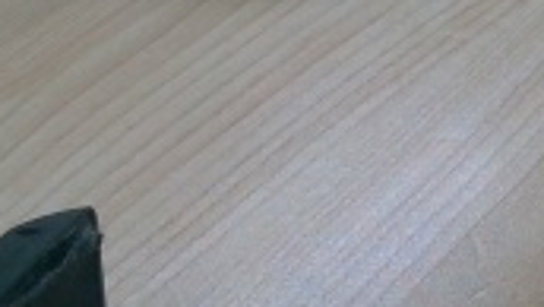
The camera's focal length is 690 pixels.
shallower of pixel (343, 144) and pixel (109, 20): Pixel (343, 144).
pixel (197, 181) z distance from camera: 0.17m.
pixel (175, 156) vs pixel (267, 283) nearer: Pixel (267, 283).
